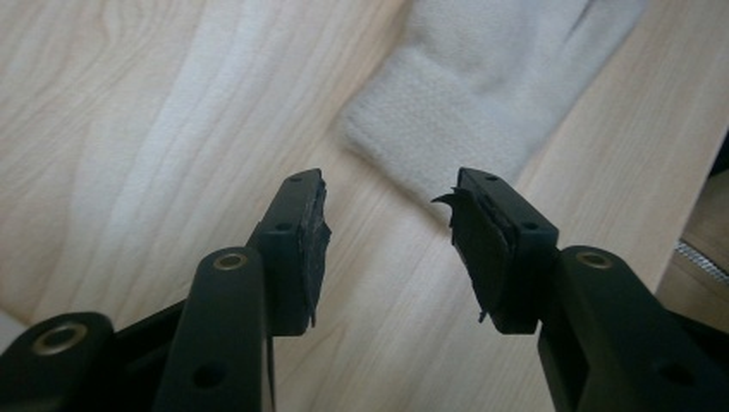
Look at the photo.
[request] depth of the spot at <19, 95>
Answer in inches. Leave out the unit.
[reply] 5.9
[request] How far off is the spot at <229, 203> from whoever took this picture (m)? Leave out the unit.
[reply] 0.158
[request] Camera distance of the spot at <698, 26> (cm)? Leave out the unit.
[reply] 20.5
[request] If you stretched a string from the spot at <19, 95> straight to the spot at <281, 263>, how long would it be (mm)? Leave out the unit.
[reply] 153
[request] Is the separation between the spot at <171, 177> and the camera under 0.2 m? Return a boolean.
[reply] true
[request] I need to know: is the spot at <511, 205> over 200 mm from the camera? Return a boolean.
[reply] false
